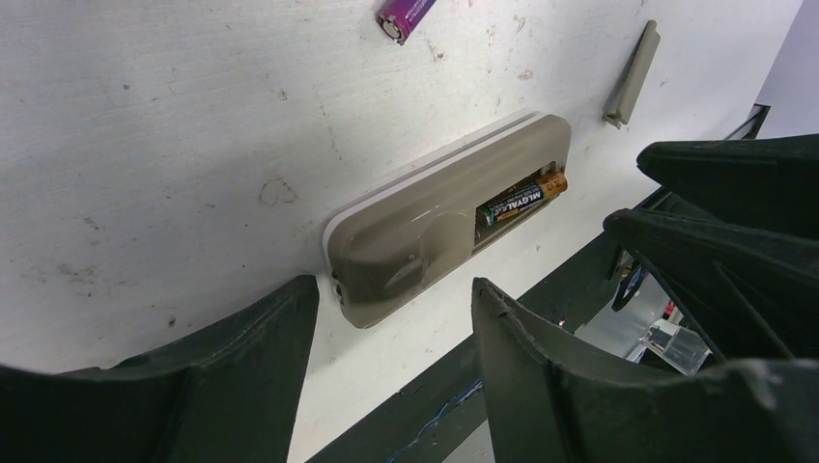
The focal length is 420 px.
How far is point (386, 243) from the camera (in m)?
0.144
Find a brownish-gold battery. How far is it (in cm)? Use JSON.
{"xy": [522, 199], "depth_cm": 18.1}
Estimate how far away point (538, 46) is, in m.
0.180
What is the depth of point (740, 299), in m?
0.145
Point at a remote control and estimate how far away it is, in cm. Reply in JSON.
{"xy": [425, 227], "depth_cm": 15.2}
